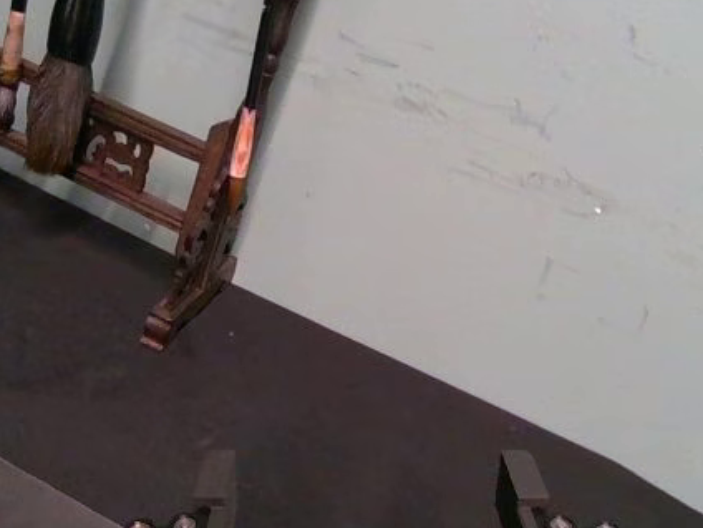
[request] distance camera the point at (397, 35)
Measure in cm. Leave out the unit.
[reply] 36.6
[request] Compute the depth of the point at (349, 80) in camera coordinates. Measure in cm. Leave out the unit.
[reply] 38.2
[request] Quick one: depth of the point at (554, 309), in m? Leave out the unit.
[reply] 0.396
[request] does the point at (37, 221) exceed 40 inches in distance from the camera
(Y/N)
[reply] N
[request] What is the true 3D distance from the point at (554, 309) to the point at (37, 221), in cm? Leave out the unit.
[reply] 33.8
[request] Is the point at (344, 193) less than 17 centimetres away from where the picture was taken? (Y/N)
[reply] N
